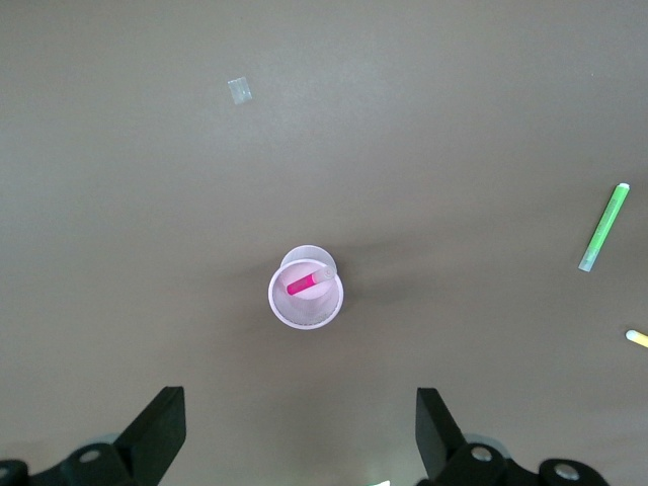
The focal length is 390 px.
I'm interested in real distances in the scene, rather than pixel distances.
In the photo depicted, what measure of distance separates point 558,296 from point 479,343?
13.5 cm

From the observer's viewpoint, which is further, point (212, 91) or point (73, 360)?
point (73, 360)

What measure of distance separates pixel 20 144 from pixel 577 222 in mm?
778

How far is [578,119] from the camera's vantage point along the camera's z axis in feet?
1.72

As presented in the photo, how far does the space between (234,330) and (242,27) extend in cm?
41.5

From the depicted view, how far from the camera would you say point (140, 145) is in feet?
1.73

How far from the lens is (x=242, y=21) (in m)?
0.49

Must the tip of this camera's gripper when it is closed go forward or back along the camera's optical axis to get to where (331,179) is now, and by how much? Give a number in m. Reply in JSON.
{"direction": "forward", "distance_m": 0.376}

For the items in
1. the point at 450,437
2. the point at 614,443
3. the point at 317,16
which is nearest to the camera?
the point at 450,437

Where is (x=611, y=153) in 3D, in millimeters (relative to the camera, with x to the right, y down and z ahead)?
(391, -130, 535)

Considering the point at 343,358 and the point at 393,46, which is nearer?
the point at 393,46

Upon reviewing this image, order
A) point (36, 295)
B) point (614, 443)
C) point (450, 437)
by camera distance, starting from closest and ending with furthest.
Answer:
point (450, 437), point (36, 295), point (614, 443)

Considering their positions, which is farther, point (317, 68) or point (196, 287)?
point (196, 287)

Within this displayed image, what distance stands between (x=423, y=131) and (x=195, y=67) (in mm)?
311

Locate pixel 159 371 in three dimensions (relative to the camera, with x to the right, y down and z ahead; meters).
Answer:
(-0.258, 0.190, 0.600)

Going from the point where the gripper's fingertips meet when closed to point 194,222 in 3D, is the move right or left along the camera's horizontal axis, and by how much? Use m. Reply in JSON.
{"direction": "left", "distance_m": 0.175}

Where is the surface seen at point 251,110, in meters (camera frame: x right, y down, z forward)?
(-0.100, -0.181, 0.519)

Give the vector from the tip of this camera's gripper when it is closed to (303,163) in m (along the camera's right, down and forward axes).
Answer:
(-0.022, -0.176, 0.370)

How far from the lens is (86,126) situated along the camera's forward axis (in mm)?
520

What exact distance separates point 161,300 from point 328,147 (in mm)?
328

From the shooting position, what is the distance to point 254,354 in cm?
59.6

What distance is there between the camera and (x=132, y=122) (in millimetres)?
520

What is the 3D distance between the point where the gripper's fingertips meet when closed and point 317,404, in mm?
487

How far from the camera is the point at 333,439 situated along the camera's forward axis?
630mm

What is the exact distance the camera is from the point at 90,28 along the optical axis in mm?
494

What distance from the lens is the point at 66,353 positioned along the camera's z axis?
0.59 metres

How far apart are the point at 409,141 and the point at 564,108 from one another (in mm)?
212
